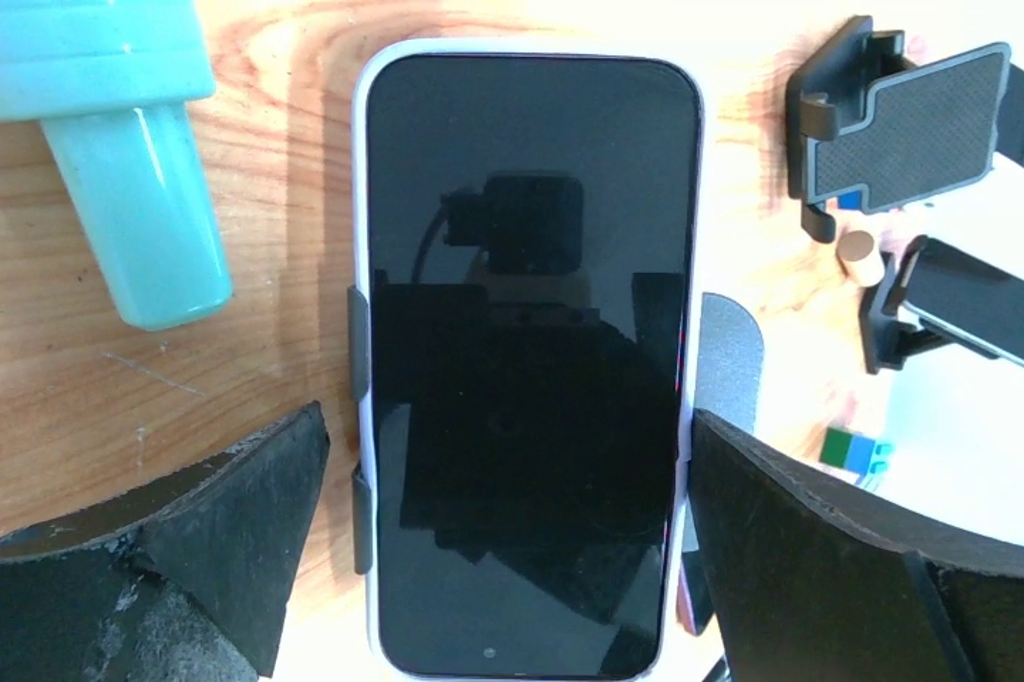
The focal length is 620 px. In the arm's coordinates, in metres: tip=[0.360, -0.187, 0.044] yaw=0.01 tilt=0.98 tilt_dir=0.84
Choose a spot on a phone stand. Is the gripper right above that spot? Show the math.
Phone stand: at (889, 117)
Going straight down, the gripper lands at: (503, 418)
Offset right in the picture ≈ 0.244 m
Offset up in the picture ≈ 0.094 m
Picture right, in the arm's axes = (cos(yaw), sin(yaw)) = (cos(0.01), sin(0.01)) = (1.000, 0.010)
Picture up, in the arm's axes = (-sin(yaw), cos(yaw)) = (-0.010, 1.000)
Move = offset right × picture right + offset up × picture up = 0.244 × (1.000, 0.010) + 0.094 × (-0.010, 1.000) = (0.243, 0.096) m
Target = tip + move = (0.360, -0.187) + (0.243, 0.096) = (0.603, -0.091) m
Length of the move = √(0.243² + 0.096²) = 0.261 m
Lined up (within 0.02 m)? 0.261 ≥ 0.02, so no
